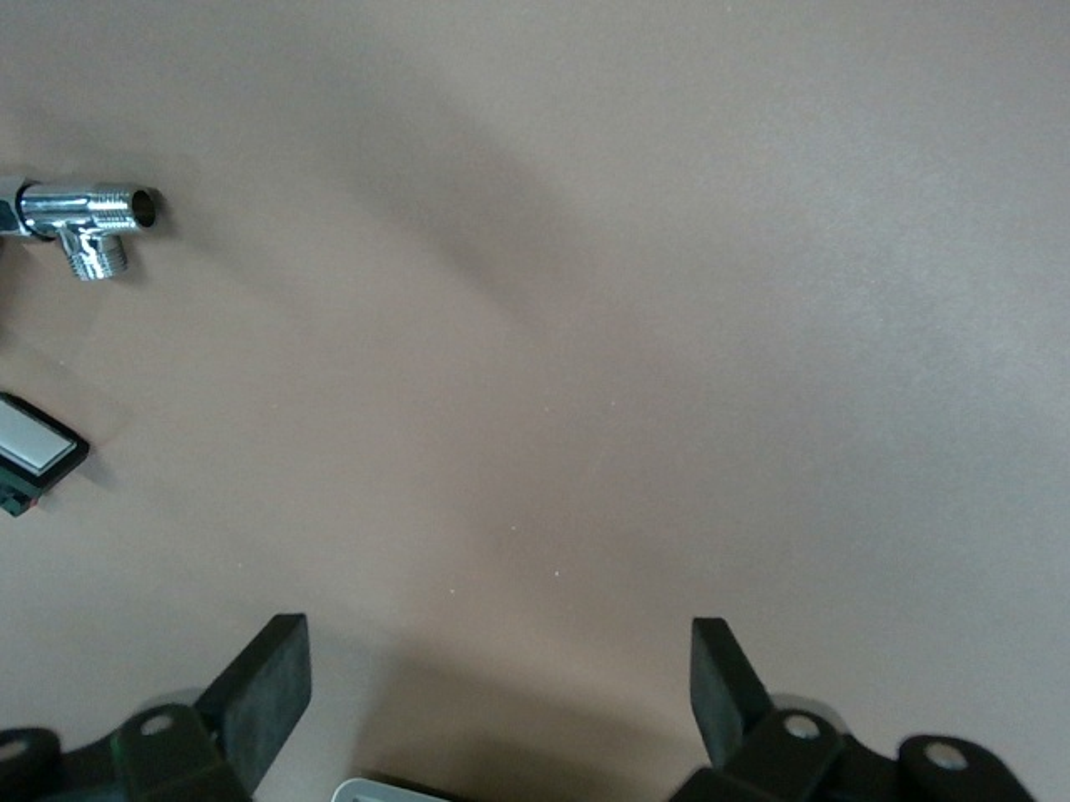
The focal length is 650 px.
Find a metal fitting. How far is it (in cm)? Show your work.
Pixel: (84, 216)
Edge pixels: (73, 270), (79, 184)
Apparent span = sqrt((79 - 73)**2 + (270 - 184)**2) = 86 px
True span ~ 3.6 cm
Depth = focal length * true span / apparent span = 650 * 3.6 / 86 = 27.2 cm
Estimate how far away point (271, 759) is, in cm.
13.0
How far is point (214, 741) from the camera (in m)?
0.111
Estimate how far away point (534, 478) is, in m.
0.311
